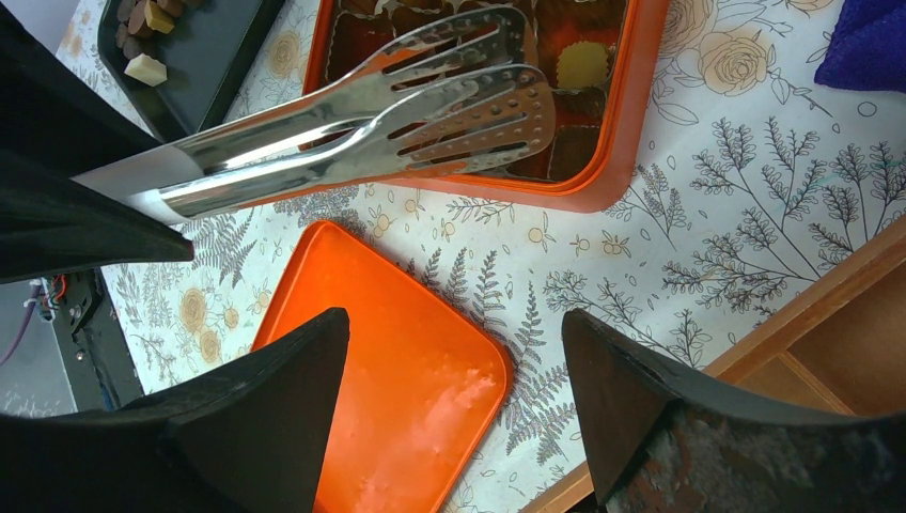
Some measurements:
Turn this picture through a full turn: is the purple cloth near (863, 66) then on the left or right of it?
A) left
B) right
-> B
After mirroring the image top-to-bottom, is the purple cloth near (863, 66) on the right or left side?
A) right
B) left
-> A
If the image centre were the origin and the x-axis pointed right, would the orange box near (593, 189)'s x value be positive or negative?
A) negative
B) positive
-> B
